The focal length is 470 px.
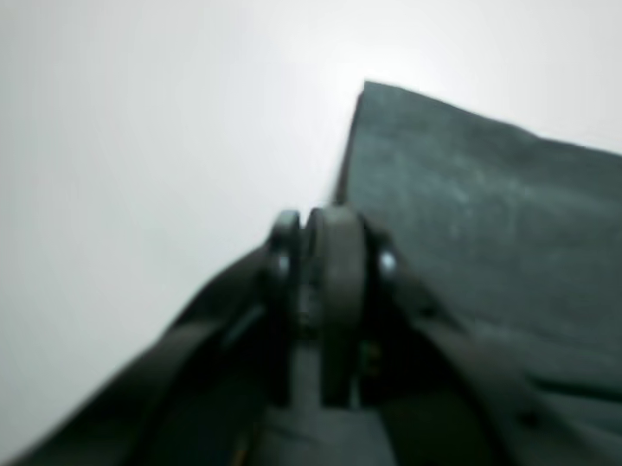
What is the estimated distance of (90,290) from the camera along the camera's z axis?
0.179 metres

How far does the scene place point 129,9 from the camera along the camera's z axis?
8.04 inches

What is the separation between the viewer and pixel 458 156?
0.191 meters

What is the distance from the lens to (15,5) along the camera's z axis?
0.203 metres

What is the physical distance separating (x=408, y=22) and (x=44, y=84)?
153 millimetres

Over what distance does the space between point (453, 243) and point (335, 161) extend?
0.189 feet

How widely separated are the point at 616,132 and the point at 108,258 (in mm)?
213

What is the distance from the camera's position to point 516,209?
189 millimetres

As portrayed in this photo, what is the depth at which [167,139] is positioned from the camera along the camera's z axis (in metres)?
0.192

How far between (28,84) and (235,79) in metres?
0.083

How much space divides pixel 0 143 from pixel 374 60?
0.154 metres

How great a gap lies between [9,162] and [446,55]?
183 mm

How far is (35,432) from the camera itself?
0.548ft

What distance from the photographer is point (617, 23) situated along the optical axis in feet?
0.687

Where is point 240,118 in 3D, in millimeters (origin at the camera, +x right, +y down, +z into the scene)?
(-28, -46, 195)

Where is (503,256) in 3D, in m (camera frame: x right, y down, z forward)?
(0.077, 0.010, 0.187)

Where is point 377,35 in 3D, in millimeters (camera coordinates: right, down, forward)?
(28, -83, 205)

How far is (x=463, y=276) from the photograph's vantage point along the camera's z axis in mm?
185
